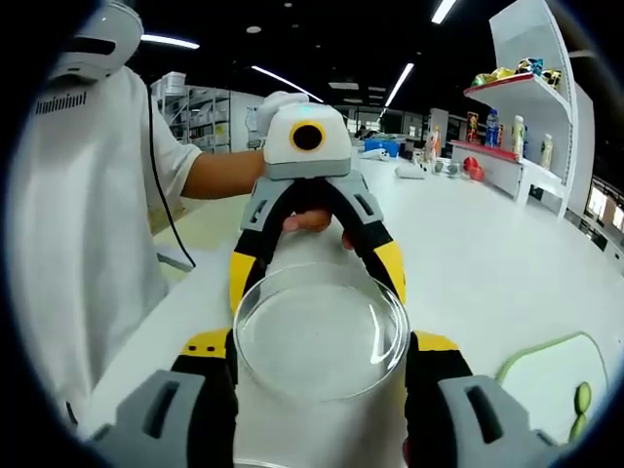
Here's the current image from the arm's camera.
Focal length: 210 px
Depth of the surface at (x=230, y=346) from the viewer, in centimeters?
About 8.3 cm

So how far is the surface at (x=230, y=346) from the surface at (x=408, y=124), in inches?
About 273.0 in

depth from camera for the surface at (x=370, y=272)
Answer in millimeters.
About 154 mm

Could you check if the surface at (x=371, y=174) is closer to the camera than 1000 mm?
Yes

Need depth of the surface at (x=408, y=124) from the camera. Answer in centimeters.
About 542.9 cm

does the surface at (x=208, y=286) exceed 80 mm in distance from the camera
Yes

